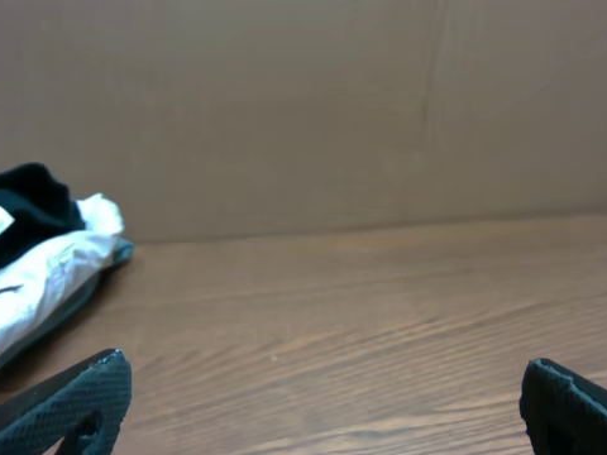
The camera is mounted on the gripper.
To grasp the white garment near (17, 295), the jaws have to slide left.
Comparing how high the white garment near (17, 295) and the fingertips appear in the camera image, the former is higher.
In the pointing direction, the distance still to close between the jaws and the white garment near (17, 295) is 18.4 cm.
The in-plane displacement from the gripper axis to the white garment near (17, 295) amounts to 23.7 cm to the left and 10.9 cm down.
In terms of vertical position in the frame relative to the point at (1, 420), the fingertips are further up.
